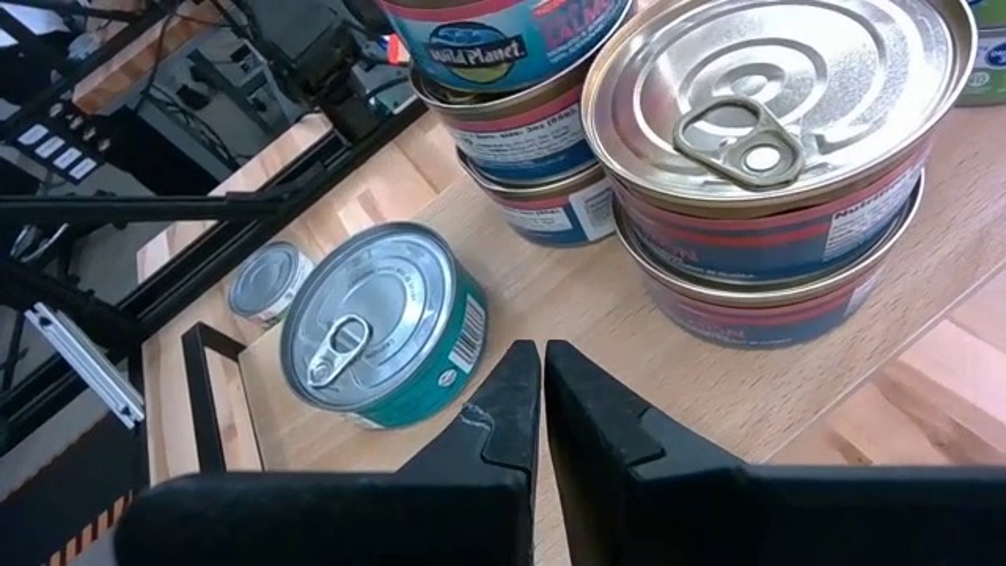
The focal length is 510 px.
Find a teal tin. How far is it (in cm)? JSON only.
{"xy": [382, 343], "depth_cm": 20.1}
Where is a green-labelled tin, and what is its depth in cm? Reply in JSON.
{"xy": [983, 93], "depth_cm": 17.8}
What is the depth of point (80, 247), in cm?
278.5
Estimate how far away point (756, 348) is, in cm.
17.0
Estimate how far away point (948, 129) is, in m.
0.19
